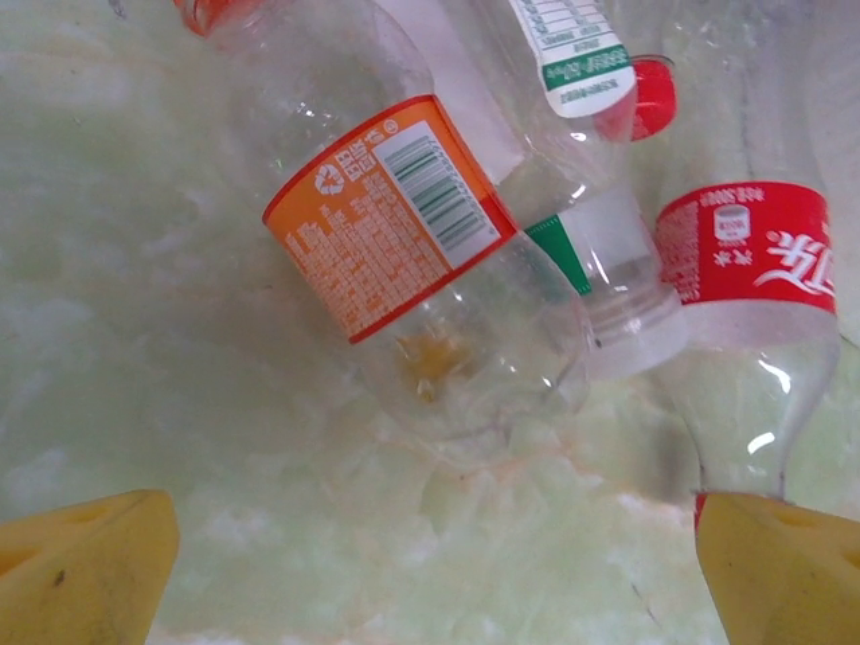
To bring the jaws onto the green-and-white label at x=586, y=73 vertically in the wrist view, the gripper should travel 6.1 centimeters up.
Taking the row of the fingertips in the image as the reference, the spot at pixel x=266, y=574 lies below it.
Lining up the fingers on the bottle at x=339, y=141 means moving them 2.3 centimeters to the left and 5.0 centimeters up.
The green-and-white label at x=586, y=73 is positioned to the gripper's right.
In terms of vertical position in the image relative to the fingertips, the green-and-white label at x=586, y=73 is further up.
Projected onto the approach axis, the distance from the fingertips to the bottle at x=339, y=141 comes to 5.4 centimeters.
